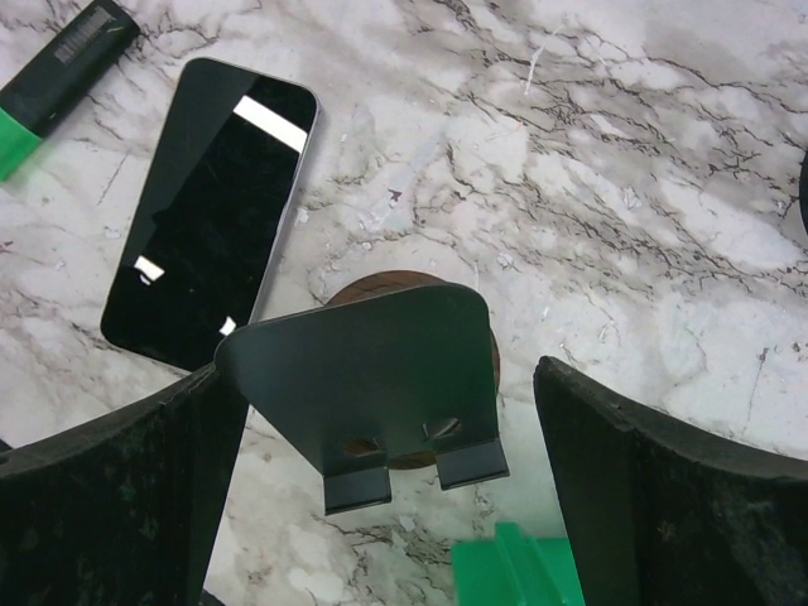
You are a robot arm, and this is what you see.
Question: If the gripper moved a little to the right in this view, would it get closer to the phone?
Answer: no

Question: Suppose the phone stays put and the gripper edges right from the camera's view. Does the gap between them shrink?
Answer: no

